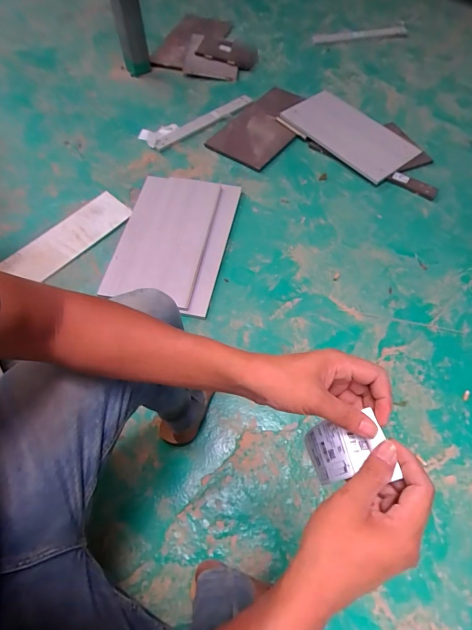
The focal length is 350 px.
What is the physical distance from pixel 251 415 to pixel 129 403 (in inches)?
21.57

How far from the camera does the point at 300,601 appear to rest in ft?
0.97

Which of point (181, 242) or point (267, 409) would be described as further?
point (181, 242)

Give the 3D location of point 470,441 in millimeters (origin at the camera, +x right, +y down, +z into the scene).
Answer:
(630, 339, 946)

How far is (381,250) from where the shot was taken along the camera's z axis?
1257 mm

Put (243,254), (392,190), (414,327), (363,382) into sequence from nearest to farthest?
(363,382) < (414,327) < (243,254) < (392,190)

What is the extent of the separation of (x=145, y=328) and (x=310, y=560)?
28.3 cm

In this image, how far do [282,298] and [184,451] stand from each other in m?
0.56

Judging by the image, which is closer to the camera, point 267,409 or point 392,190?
point 267,409

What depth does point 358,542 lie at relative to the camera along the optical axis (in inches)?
11.81

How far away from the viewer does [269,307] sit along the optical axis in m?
1.16

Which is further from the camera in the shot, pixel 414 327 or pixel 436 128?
pixel 436 128

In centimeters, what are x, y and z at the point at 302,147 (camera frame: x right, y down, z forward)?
(28.8, -72.6, 153.1)

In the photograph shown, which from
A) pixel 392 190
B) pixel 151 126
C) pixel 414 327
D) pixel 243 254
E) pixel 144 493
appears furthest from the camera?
pixel 151 126

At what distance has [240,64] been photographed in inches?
83.17

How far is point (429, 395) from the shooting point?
1005mm

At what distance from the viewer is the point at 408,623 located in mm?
769

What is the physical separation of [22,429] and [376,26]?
273.7cm

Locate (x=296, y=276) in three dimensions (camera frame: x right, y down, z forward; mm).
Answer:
(202, -128, 1188)

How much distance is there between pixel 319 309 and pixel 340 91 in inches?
53.33

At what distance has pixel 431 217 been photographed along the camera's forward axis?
1300 mm

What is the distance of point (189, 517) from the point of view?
86.4cm

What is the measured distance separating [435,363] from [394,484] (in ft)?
2.71
